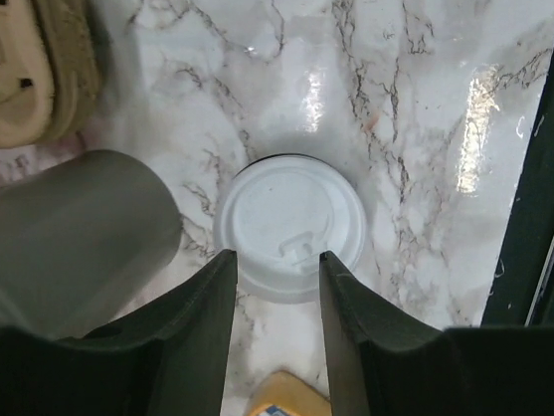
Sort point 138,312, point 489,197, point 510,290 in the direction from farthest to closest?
point 510,290 → point 489,197 → point 138,312

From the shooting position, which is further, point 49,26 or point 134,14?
point 134,14

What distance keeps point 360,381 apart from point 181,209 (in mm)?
246

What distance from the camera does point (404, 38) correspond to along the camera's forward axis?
0.213 metres

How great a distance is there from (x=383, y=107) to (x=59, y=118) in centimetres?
17.9

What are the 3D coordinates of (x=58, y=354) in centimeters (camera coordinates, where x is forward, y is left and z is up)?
(4.3, 2.4, -1.6)

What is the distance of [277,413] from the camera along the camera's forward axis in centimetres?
30.2

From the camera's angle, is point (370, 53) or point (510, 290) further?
point (510, 290)

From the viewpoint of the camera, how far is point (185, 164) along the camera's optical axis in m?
0.275

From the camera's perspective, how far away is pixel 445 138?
228 millimetres

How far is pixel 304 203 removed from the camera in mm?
242

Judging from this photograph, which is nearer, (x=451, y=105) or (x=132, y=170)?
(x=451, y=105)

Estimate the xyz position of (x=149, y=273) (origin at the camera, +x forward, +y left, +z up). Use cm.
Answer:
(26.9, 8.7, -4.4)

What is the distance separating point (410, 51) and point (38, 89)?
0.195m

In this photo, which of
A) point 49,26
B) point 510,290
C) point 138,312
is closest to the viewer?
point 138,312

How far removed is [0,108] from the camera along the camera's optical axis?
0.221m

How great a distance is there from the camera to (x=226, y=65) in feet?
0.793

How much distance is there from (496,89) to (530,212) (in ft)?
0.266

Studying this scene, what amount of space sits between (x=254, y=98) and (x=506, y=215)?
0.175 m

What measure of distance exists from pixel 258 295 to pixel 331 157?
100 millimetres

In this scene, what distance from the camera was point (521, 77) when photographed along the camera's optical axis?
20.6 centimetres

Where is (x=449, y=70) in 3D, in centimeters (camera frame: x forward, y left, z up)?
(21.3, -9.6, 7.7)

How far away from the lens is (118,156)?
0.279m
